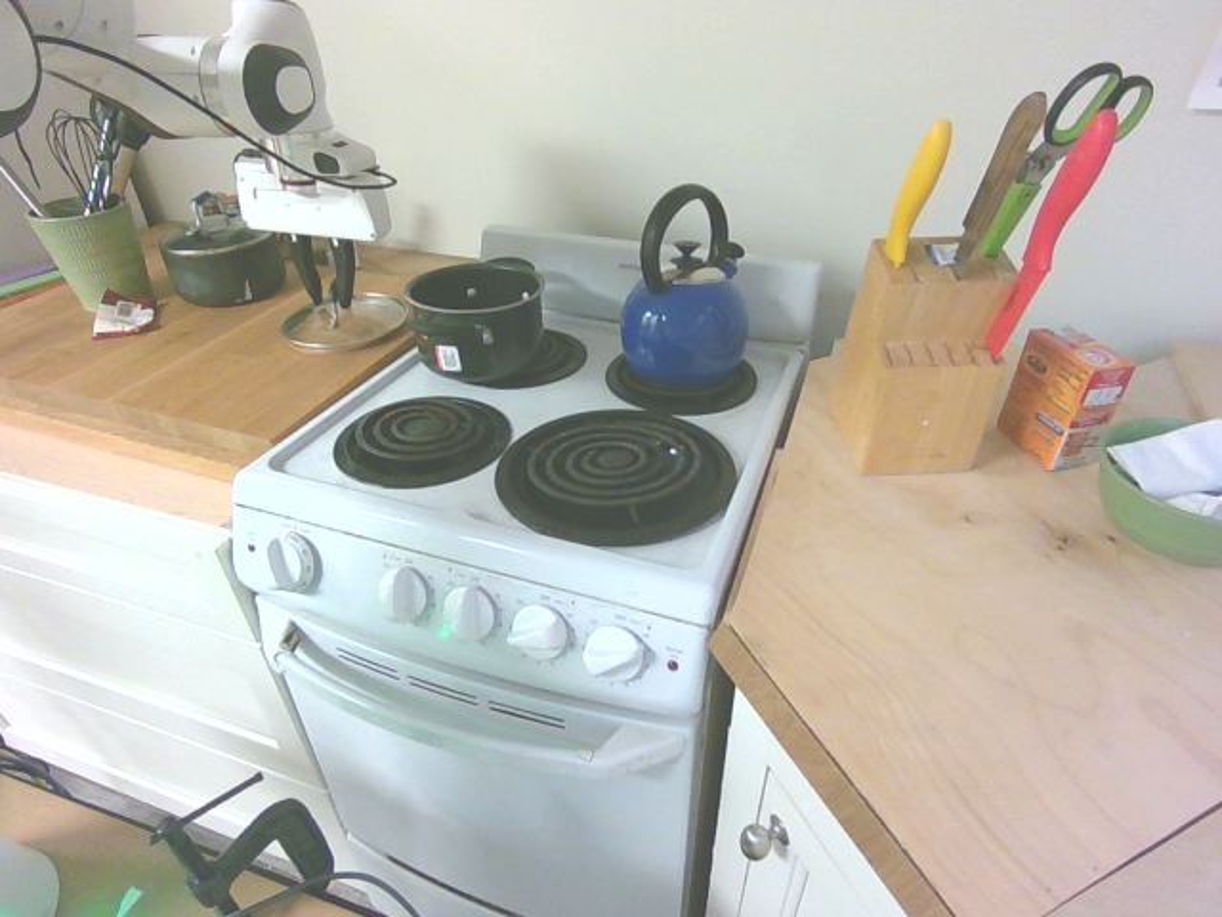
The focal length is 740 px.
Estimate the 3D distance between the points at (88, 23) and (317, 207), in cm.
37.3
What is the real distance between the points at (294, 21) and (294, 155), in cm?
13.4
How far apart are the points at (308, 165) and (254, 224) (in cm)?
14.4
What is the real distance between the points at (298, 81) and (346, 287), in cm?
25.4
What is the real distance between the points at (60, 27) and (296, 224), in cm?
40.6
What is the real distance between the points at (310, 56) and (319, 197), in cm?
15.1
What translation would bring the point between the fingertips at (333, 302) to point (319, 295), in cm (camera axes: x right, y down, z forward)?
-1.9, -1.1, 0.2
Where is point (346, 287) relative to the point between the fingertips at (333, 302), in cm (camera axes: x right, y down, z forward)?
2.8, -1.4, -2.9
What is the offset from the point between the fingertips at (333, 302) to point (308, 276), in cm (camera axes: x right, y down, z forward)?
-2.3, -3.0, -2.4
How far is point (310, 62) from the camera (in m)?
0.814
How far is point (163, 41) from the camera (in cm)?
73.4
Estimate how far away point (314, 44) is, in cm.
81.9
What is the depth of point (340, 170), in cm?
84.3
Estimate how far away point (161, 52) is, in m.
0.727
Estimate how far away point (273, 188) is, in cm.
90.3
